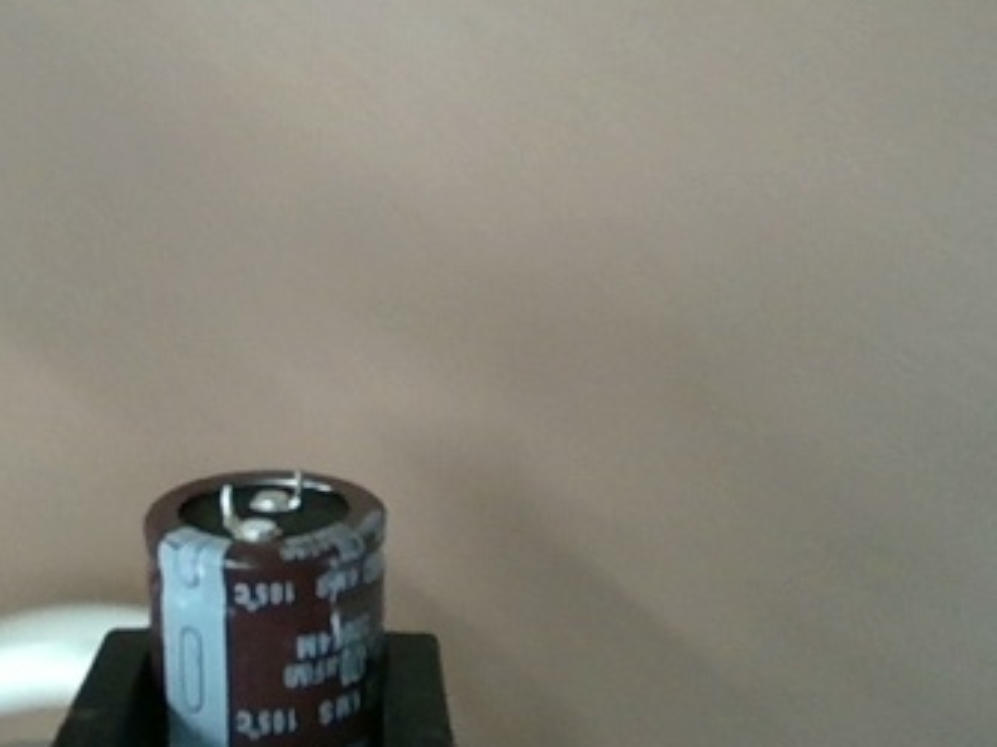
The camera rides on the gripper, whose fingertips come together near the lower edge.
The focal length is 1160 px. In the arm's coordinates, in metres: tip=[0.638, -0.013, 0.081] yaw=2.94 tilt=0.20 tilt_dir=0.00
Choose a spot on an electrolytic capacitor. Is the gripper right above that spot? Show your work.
Electrolytic capacitor: pixel (266, 677)
Going straight down, the gripper lands at: (267, 737)
Error right in the picture ≈ 0.009 m
Error up in the picture ≈ 0.023 m
Picture right, in the arm's axes = (cos(yaw), sin(yaw)) = (cos(2.94), sin(2.94)) = (-0.980, 0.200)
Picture up, in the arm's axes = (-sin(yaw), cos(yaw)) = (-0.200, -0.980)
Move = error right * picture right + error up * picture up = 0.009 * (-0.980, 0.200) + 0.023 * (-0.200, -0.980) = (-0.013, -0.021) m
Goal = tip + move = (0.638, -0.013) + (-0.013, -0.021) = (0.625, -0.034) m
Distance to move = sqrt((-0.013)^2 + (-0.021)^2) = 0.025 m
Lined up (within 0.02 m)? 0.025 >= 0.02, so no
